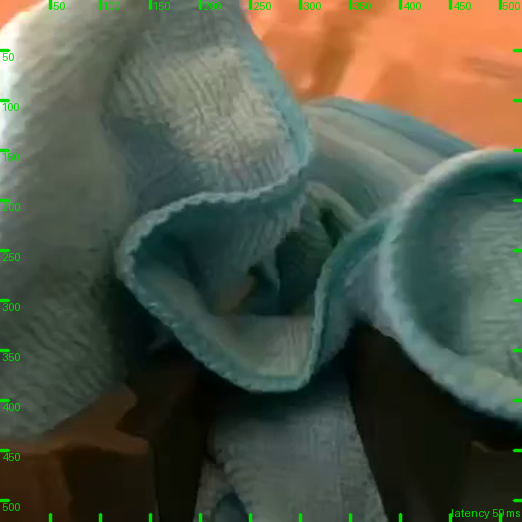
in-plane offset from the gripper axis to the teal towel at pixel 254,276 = left 1 centimeter, up 2 centimeters
